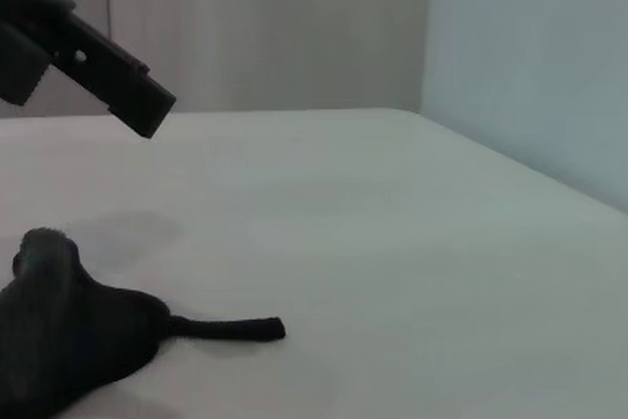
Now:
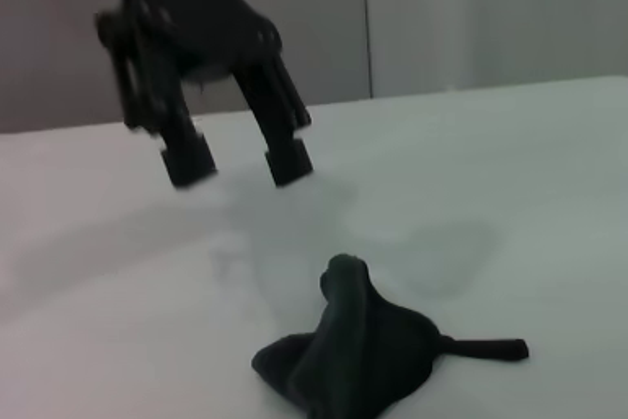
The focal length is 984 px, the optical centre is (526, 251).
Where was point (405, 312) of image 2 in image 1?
[125, 292]
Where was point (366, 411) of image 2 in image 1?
[61, 388]
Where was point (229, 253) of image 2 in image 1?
out of view
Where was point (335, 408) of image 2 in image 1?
[15, 379]
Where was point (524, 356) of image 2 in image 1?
[279, 336]
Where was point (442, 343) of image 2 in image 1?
[174, 324]
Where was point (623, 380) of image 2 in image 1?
[400, 358]
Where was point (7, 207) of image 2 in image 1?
out of view
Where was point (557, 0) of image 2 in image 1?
[321, 61]
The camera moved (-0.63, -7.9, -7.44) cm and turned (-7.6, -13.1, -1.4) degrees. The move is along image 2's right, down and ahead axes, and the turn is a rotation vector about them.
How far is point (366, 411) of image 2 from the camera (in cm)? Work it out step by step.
In image 1: (61, 388)
Lens distortion: too large to triangulate
Estimated depth ≈ 46.4 cm
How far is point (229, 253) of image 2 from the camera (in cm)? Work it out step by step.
In image 1: out of view, so can't triangulate
Estimated depth ≈ 60.7 cm
